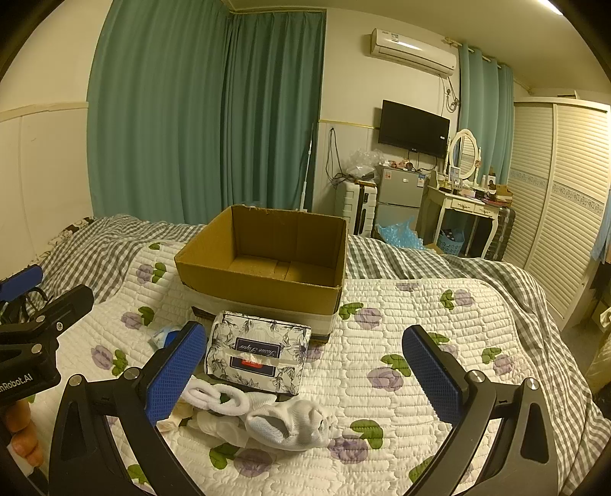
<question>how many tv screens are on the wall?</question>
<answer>there's one tv screen.</answer>
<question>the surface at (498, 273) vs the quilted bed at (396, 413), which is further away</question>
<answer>surface at (498, 273)</answer>
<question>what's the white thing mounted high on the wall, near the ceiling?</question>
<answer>it's an air conditioner.</answer>
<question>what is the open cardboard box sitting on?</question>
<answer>a bed with a floral quilt</answer>
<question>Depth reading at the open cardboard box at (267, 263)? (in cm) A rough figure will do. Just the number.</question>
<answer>45</answer>
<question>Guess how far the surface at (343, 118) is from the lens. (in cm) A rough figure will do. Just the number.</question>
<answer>188</answer>
